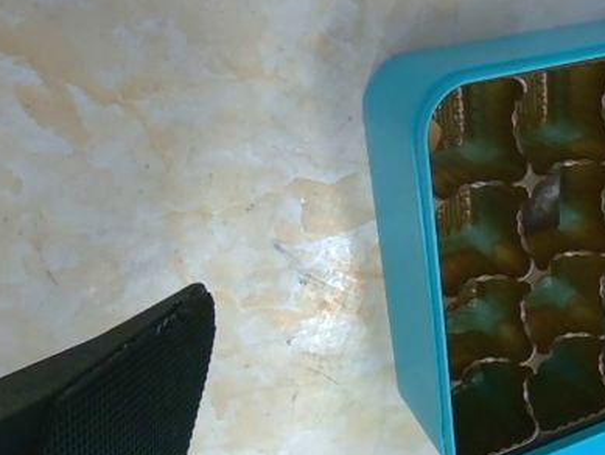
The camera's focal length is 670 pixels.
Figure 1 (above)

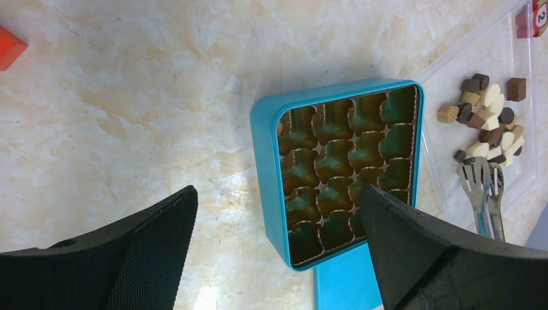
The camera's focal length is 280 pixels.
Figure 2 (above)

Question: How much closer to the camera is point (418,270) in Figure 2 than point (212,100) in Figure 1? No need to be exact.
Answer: 18 centimetres

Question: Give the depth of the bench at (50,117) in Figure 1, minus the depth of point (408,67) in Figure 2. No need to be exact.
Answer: -10 centimetres

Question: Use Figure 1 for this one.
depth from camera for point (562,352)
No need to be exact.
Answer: 30 centimetres

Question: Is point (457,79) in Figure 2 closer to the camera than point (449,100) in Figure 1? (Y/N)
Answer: N

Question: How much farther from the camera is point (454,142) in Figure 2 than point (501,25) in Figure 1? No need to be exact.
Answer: 16 centimetres

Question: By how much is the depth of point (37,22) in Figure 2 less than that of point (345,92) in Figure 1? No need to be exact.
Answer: 8 centimetres

